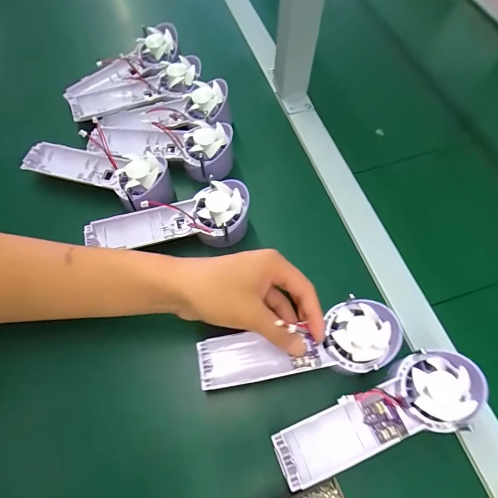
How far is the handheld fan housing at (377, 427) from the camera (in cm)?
28.8
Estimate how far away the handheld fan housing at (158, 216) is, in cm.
36.9
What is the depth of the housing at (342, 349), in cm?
31.1
